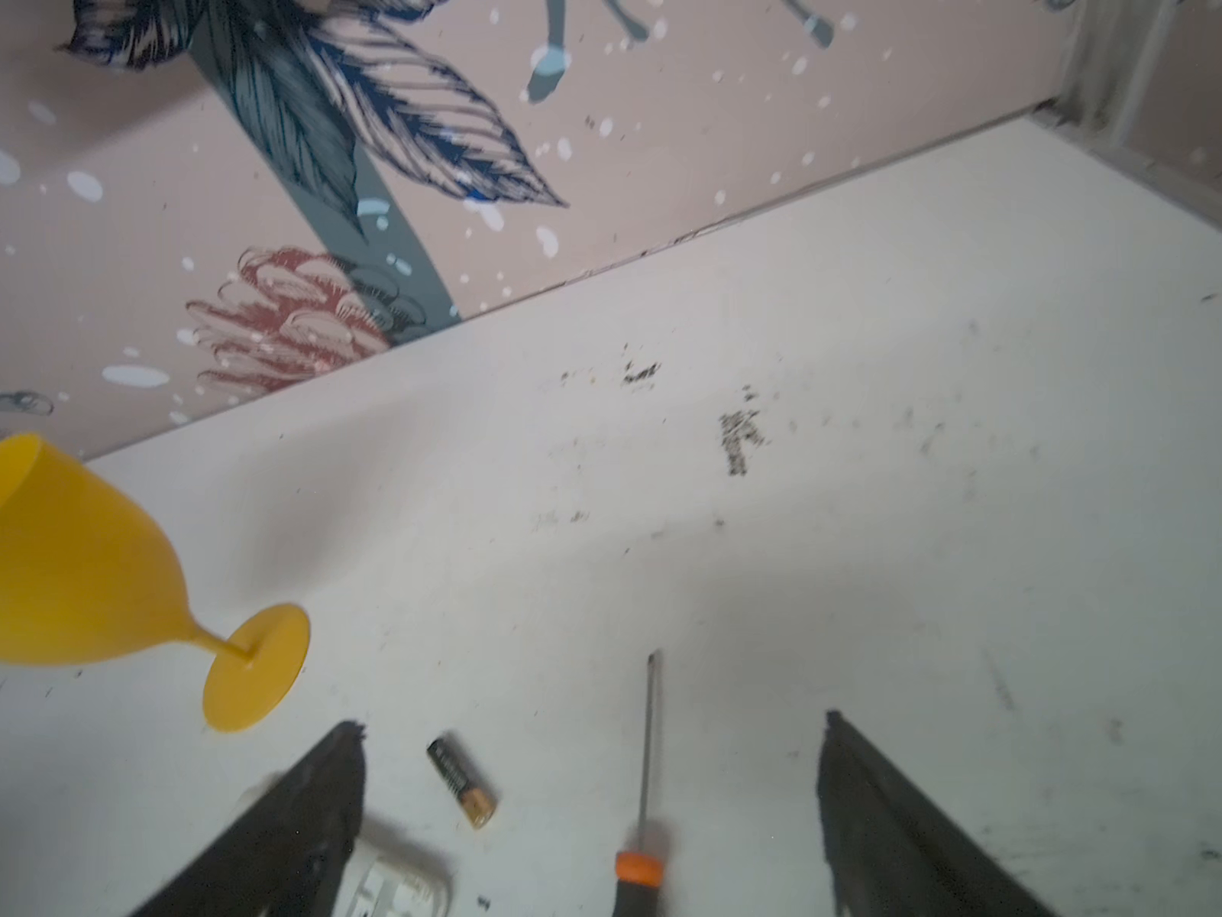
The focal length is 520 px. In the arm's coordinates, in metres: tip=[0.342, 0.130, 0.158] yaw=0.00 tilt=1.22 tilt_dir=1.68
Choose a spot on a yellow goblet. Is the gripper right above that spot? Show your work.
Yellow goblet: pixel (23, 568)
Going straight down, the gripper lands at: (706, 852)
Error right in the image ≈ -0.236 m
Error up in the image ≈ 0.081 m
Image right, in the arm's axes = (cos(yaw), sin(yaw)) = (cos(0.00), sin(0.00)) = (1.000, 0.000)
Image up, in the arm's axes = (-sin(yaw), cos(yaw)) = (0.000, 1.000)
Move = error right · image right + error up · image up = -0.236 · (1.000, 0.000) + 0.081 · (0.000, 1.000) = (-0.236, 0.081) m
Goal = tip + move = (0.342, 0.130) + (-0.236, 0.081) = (0.106, 0.211) m
Distance to move = √((-0.236)² + 0.081²) = 0.250 m
Lined up (within 0.02 m)? 0.250 ≥ 0.02, so no
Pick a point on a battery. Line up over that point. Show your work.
Battery: pixel (450, 769)
Going straight down, the gripper lands at: (706, 852)
Error right in the image ≈ -0.113 m
Error up in the image ≈ 0.034 m
Image right, in the arm's axes = (cos(yaw), sin(yaw)) = (cos(0.00), sin(0.00)) = (1.000, 0.000)
Image up, in the arm's axes = (-sin(yaw), cos(yaw)) = (0.000, 1.000)
Move = error right · image right + error up · image up = -0.113 · (1.000, 0.000) + 0.034 · (0.000, 1.000) = (-0.113, 0.034) m
Goal = tip + move = (0.342, 0.130) + (-0.113, 0.034) = (0.229, 0.164) m
Distance to move = √((-0.113)² + 0.034²) = 0.118 m
Already lined up (within 0.02 m)? 0.118 ≥ 0.02, so no
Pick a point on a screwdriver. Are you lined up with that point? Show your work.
Screwdriver: pixel (638, 870)
Going straight down, the gripper lands at: (706, 852)
Error right in the image ≈ -0.026 m
Error up in the image ≈ -0.005 m
Image right, in the arm's axes = (cos(yaw), sin(yaw)) = (cos(0.00), sin(0.00)) = (1.000, 0.000)
Image up, in the arm's axes = (-sin(yaw), cos(yaw)) = (0.000, 1.000)
Move = error right · image right + error up · image up = -0.026 · (1.000, 0.000) + (-0.005) · (0.000, 1.000) = (-0.026, -0.005) m
Goal = tip + move = (0.342, 0.130) + (-0.026, -0.005) = (0.316, 0.125) m
Distance to move = √((-0.026)² + (-0.005)²) = 0.026 m
Lined up (within 0.02 m)? 0.026 ≥ 0.02, so no
